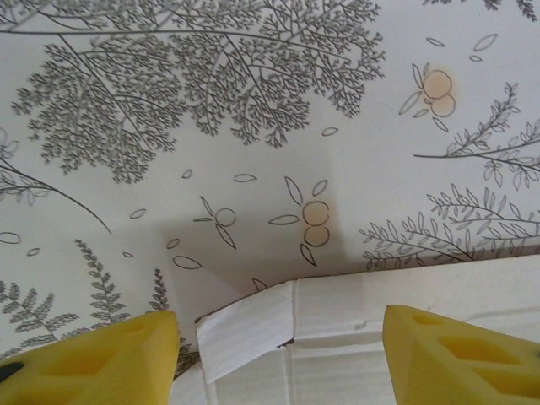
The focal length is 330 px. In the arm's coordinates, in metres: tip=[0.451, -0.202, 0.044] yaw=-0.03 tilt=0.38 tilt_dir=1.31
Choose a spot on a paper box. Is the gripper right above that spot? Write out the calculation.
Paper box: pixel (299, 342)
Going straight down, the gripper lands at: (272, 293)
Gap right in the image ≈ 0.010 m
Gap up in the image ≈ -0.020 m
Image right, in the arm's axes = (cos(yaw), sin(yaw)) = (cos(-0.03), sin(-0.03)) = (1.000, -0.030)
Image up, in the arm's axes = (-sin(yaw), cos(yaw)) = (0.030, 1.000)
Move = gap right × image right + gap up × image up = 0.010 × (1.000, -0.030) + (-0.020) × (0.030, 1.000) = (0.009, -0.020) m
Goal = tip + move = (0.451, -0.202) + (0.009, -0.020) = (0.460, -0.222) m
Distance to move = √(0.009² + (-0.020)²) = 0.022 m
Lined up (within 0.02 m)? 0.022 ≥ 0.02, so no
